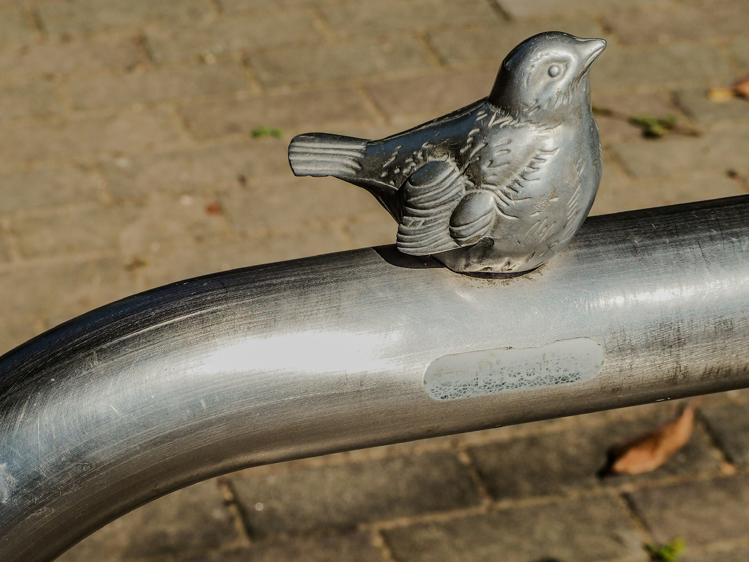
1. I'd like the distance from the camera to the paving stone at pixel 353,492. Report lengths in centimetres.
108.2 centimeters
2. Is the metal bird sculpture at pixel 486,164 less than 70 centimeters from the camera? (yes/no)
yes
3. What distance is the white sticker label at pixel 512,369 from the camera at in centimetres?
45.9 centimeters
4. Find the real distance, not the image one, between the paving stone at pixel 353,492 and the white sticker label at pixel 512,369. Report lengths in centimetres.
64.2 centimeters
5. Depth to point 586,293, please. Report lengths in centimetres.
46.1 centimeters
